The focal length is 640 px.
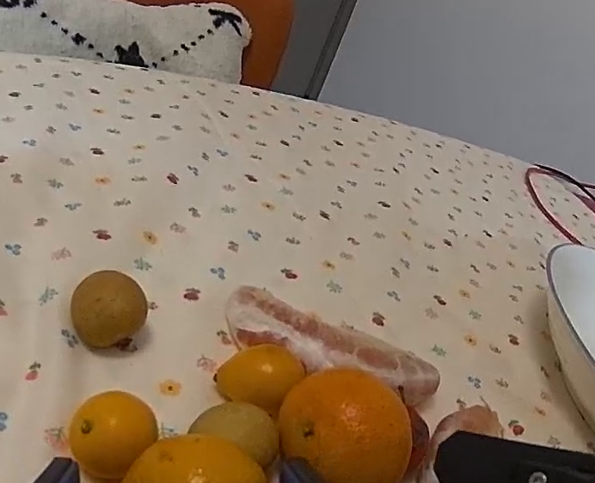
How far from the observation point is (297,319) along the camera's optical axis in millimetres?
241

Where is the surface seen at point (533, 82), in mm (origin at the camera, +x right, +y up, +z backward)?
(527, 357, -1318)

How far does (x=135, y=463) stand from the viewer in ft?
0.482

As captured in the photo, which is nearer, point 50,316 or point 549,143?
point 50,316

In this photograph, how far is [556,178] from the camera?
671mm

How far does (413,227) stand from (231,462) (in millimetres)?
272

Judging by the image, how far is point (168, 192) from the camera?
1.024ft

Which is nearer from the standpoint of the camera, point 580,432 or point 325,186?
point 580,432

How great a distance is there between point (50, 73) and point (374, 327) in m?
0.270

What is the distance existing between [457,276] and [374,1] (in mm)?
1694

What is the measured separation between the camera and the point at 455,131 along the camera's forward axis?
152.9cm

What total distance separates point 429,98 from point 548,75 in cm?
40.0

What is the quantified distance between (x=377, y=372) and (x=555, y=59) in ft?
4.090

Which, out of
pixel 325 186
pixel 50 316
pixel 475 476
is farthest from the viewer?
pixel 325 186

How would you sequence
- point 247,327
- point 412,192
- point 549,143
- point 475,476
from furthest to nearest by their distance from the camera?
point 549,143 > point 412,192 > point 247,327 > point 475,476

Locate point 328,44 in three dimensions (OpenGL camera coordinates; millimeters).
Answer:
(115, 644, -2029)

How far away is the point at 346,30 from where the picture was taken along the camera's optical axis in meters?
1.993

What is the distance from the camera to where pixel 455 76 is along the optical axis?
153.8 centimetres

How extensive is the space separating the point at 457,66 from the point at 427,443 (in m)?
1.466

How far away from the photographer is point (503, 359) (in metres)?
0.310

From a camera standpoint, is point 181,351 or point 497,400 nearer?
point 181,351

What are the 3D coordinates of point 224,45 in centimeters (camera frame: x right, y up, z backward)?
(-8.8, 25.8, -81.2)

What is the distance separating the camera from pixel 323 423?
18.0cm
